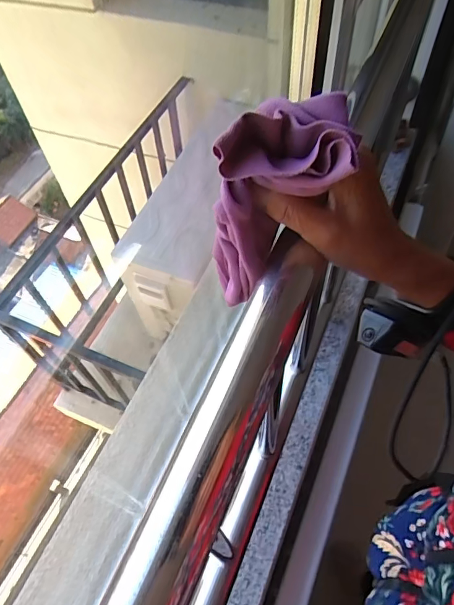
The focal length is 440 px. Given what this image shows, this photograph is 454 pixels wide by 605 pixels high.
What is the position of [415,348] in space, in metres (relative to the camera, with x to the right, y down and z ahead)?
(0.159, 0.039, 0.372)

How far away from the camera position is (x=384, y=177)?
3.282 ft

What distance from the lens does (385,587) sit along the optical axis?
1.327 ft

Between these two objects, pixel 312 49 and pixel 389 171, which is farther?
pixel 389 171

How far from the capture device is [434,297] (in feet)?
1.083

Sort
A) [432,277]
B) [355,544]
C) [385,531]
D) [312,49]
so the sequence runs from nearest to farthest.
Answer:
1. [432,277]
2. [385,531]
3. [312,49]
4. [355,544]

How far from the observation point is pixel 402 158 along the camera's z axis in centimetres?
107.4

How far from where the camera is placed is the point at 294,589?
738 mm

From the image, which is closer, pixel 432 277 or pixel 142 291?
pixel 432 277

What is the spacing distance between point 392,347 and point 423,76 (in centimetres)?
91.5

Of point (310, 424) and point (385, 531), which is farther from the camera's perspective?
point (310, 424)

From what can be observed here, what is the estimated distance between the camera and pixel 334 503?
78.1 cm

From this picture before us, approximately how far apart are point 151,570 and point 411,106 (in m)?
1.140

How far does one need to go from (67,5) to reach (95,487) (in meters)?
1.726

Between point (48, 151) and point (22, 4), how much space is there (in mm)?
824

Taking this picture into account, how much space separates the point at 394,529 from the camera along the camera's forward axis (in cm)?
43.3

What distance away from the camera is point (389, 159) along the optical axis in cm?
104.1

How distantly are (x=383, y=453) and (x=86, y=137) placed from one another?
2.013 meters

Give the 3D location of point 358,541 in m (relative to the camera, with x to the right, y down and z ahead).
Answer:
(0.344, 0.627, 1.158)

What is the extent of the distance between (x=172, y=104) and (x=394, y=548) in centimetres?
153.7

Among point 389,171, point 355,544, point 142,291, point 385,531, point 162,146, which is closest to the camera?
point 385,531

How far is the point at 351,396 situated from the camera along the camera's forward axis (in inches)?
32.16

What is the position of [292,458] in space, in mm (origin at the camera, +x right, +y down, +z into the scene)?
(101, 242, 685)
